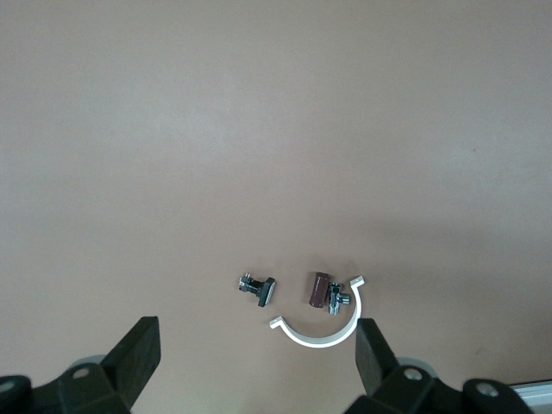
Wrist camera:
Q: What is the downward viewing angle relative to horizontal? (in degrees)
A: 82 deg
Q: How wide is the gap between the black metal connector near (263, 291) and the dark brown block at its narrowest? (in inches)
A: 3 in
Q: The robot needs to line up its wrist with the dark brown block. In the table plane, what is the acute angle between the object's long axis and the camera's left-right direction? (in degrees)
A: 76 deg
